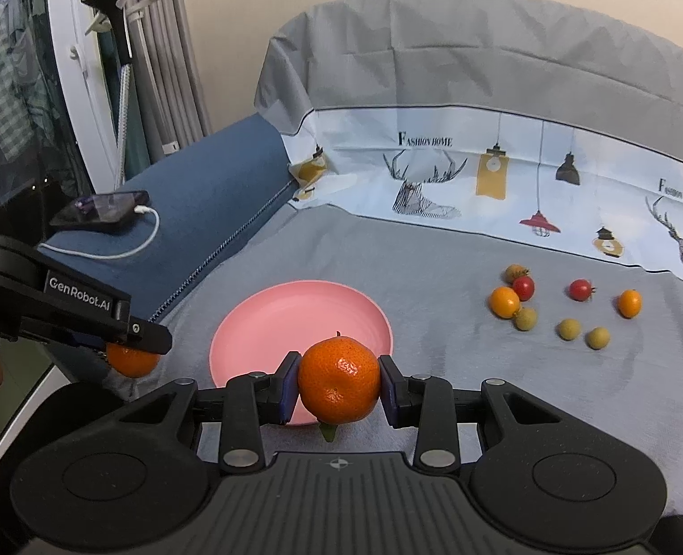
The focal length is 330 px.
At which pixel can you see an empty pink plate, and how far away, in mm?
(299,322), 392 mm

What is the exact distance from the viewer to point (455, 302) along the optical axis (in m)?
0.401

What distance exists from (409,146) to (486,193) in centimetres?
18.0

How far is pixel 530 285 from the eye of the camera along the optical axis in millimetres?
379

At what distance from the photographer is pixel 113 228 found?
1.047ft

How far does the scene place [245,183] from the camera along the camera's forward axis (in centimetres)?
52.4

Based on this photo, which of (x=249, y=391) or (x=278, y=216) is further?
(x=278, y=216)

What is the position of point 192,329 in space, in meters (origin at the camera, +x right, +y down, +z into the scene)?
(-0.183, 0.063, 0.379)

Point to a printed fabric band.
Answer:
[500, 181]

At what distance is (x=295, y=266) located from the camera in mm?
483

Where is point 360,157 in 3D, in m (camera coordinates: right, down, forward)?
(0.041, -0.256, 0.680)

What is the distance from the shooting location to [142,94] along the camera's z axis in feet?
2.179

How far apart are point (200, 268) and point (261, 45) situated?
0.744 metres

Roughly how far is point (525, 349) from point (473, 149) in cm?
40.8

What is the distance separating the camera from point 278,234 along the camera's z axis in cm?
53.5

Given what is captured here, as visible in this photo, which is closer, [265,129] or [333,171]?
[265,129]

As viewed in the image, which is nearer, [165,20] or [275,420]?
[275,420]

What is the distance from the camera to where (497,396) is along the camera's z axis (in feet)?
0.260

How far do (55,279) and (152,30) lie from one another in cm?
99.8
